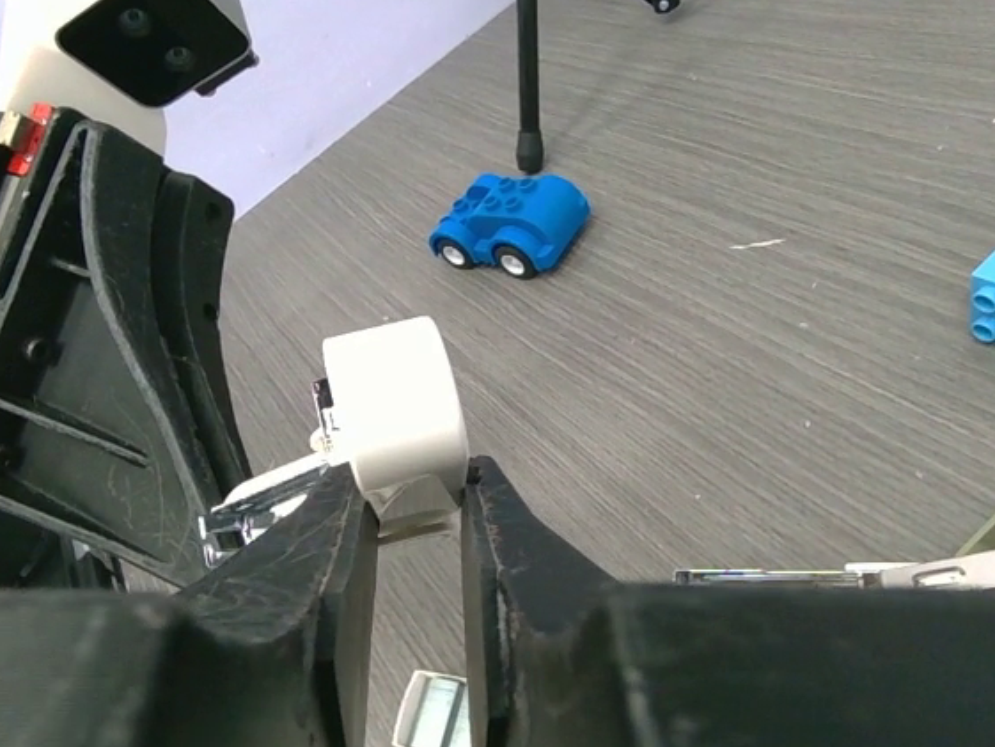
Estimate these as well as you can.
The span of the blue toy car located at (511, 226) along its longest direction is 86 millimeters.
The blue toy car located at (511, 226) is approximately 56 millimeters in width.
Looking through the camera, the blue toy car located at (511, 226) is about 433 millimeters away.
